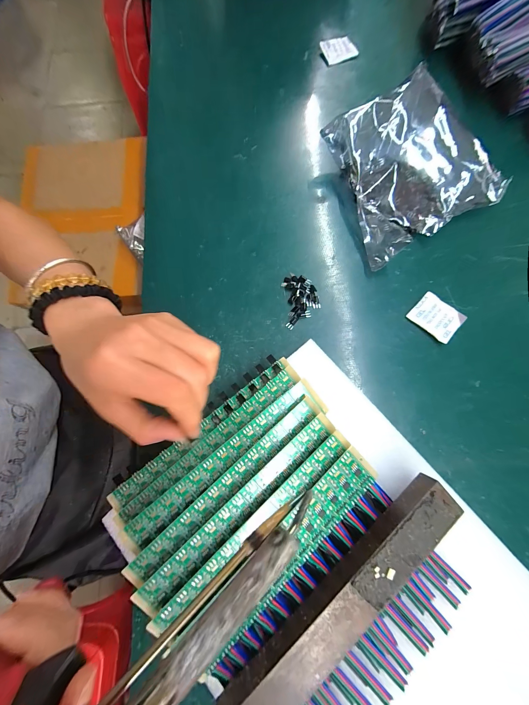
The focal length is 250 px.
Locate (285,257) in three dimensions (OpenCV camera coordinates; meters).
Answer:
(0.021, -0.093, 0.249)

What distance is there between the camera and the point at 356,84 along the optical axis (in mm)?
306

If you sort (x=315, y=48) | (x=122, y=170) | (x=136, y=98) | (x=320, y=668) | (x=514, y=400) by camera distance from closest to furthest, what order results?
(x=320, y=668) → (x=514, y=400) → (x=315, y=48) → (x=122, y=170) → (x=136, y=98)

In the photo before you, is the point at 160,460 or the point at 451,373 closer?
the point at 160,460

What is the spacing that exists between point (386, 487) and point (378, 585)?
0.06 m

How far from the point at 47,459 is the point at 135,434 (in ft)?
0.57

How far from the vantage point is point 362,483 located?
176 millimetres

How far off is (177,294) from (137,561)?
20.3 centimetres

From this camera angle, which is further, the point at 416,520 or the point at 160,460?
the point at 160,460

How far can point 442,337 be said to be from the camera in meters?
0.23

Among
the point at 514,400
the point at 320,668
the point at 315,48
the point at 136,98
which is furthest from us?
the point at 136,98

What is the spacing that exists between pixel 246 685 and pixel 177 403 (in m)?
0.17

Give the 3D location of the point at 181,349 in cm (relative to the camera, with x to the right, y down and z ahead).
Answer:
(-5.2, -0.2, 16.0)

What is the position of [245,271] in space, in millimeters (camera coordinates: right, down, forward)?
(-19, -78, 245)

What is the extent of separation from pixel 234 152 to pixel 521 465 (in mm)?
398

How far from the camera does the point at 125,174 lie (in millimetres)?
724

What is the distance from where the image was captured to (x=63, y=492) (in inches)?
11.32

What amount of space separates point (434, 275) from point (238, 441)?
238mm

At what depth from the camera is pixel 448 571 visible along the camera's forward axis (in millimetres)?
177

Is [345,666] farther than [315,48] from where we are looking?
No

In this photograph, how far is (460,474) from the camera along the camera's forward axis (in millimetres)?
203

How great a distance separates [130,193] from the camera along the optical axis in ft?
2.52

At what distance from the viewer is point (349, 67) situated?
12.12 inches
